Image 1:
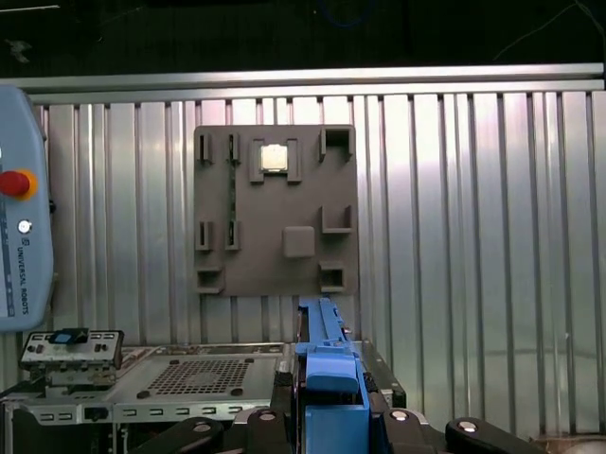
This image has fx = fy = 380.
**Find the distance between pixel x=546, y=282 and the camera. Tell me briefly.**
Measured from the camera, pixel x=546, y=282 is 49 centimeters away.

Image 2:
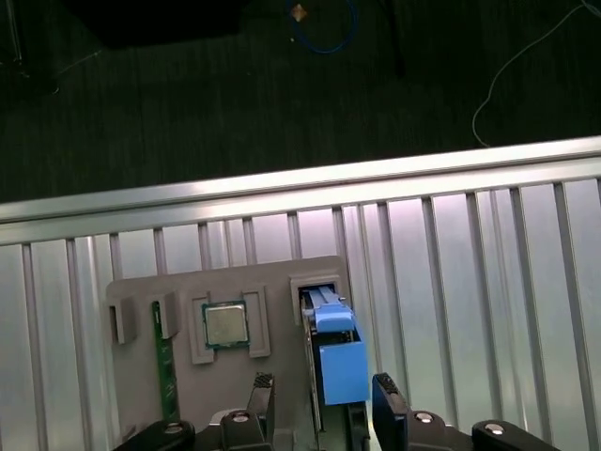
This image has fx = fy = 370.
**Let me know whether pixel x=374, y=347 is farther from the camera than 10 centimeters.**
yes

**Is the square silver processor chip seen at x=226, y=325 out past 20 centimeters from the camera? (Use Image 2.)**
yes

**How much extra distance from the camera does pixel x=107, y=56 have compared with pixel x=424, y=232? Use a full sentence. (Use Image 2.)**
Along the optical axis, pixel x=107, y=56 lies beyond pixel x=424, y=232 by 82 centimeters.

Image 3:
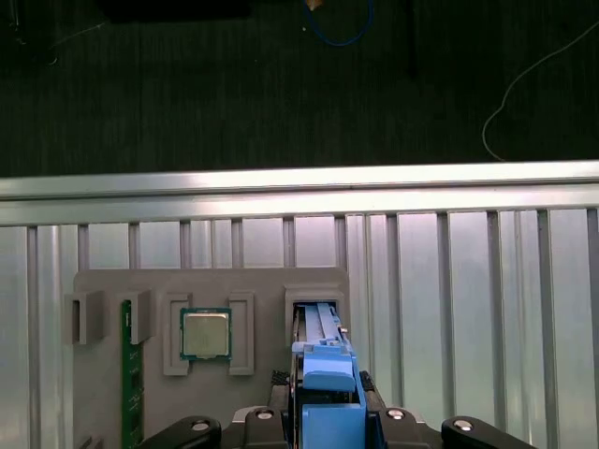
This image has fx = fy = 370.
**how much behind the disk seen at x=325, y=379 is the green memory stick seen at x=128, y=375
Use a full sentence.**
The depth of the green memory stick seen at x=128, y=375 exceeds that of the disk seen at x=325, y=379 by 13 centimeters.

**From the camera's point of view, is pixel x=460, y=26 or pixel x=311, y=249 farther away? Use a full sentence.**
Comparing pixel x=311, y=249 with pixel x=460, y=26, the object at greater depth is pixel x=460, y=26.

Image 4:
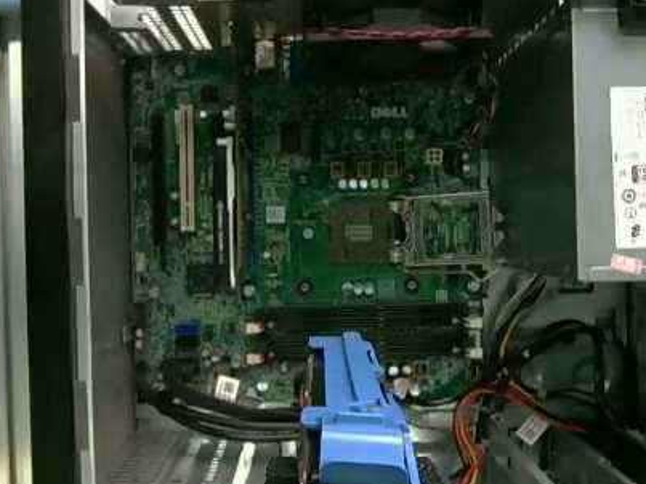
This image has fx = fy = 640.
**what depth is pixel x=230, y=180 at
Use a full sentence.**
The distance between the camera and pixel x=230, y=180 comes out to 37 centimeters.

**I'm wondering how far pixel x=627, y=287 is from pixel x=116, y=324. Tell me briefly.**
distance from pixel x=116, y=324 to pixel x=627, y=287 is roughly 36 centimeters

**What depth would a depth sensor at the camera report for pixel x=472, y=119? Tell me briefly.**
Pixel x=472, y=119 is at a depth of 45 centimeters.

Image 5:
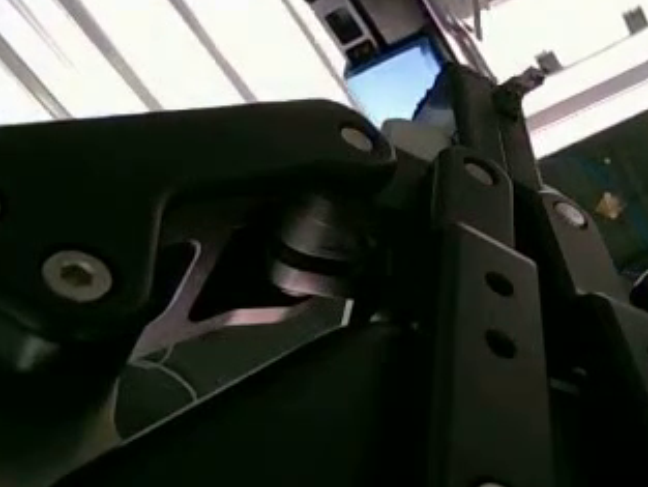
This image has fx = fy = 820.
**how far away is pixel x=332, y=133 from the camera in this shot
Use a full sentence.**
From where the picture was taken, pixel x=332, y=133 is about 11 centimeters away.

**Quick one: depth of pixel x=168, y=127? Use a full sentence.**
In this image, the depth of pixel x=168, y=127 is roughly 10 centimeters.

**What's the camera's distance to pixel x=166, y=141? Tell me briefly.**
The camera depth at pixel x=166, y=141 is 10 centimeters.

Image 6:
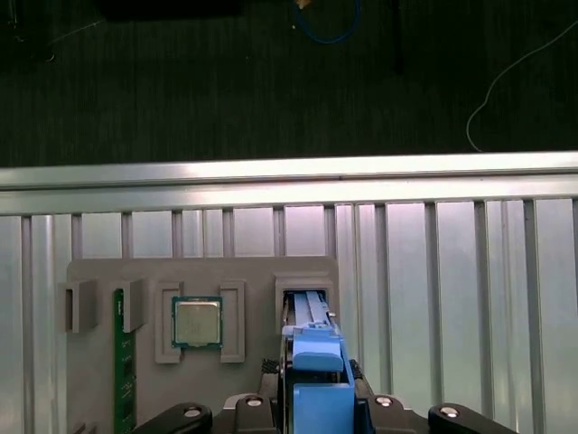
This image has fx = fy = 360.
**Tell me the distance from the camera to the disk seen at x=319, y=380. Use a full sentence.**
In this image, the depth of the disk seen at x=319, y=380 is roughly 13 centimeters.

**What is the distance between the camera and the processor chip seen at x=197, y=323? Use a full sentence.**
The distance between the lens and the processor chip seen at x=197, y=323 is 26 centimeters.

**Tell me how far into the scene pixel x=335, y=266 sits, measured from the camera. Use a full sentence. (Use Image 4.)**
From where the picture was taken, pixel x=335, y=266 is about 44 centimeters away.

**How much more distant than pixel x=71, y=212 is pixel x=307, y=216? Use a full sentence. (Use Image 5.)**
Compared with pixel x=71, y=212, pixel x=307, y=216 is farther from the lens by 3 centimeters.

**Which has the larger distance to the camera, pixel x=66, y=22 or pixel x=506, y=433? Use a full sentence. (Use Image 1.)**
Of pixel x=66, y=22 and pixel x=506, y=433, the camera is farther from pixel x=66, y=22.

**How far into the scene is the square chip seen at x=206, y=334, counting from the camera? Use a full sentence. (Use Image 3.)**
The camera depth at the square chip seen at x=206, y=334 is 26 centimeters.

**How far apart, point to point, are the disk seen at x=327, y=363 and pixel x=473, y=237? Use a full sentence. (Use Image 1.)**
The vector from the disk seen at x=327, y=363 to pixel x=473, y=237 has a length of 42 centimeters.

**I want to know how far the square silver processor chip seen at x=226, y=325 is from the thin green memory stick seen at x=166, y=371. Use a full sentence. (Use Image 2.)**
As the crow flies, the square silver processor chip seen at x=226, y=325 to the thin green memory stick seen at x=166, y=371 is 6 centimeters.

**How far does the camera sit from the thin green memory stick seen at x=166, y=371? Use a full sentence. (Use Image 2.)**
The depth of the thin green memory stick seen at x=166, y=371 is 30 centimeters.

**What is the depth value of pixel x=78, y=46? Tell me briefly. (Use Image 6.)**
The distance from the camera to pixel x=78, y=46 is 109 centimeters.

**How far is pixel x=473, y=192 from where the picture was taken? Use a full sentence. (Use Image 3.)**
From where the picture was taken, pixel x=473, y=192 is about 29 centimeters away.

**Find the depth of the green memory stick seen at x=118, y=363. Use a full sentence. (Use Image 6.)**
The green memory stick seen at x=118, y=363 appears at a camera distance of 25 centimeters.

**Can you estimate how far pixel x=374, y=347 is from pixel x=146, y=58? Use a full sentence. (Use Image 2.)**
In the real scene, pixel x=146, y=58 and pixel x=374, y=347 are separated by 117 centimeters, point to point.

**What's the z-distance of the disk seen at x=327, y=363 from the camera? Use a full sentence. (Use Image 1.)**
The camera is separated from the disk seen at x=327, y=363 by 13 centimeters.

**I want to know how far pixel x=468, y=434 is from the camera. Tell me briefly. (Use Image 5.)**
The range from the camera to pixel x=468, y=434 is 7 centimeters.

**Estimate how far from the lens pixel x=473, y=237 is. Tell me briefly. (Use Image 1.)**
In camera coordinates, pixel x=473, y=237 has a depth of 49 centimeters.

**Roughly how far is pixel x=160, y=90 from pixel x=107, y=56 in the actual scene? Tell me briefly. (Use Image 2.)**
Between pixel x=160, y=90 and pixel x=107, y=56, the distance is 20 centimeters.

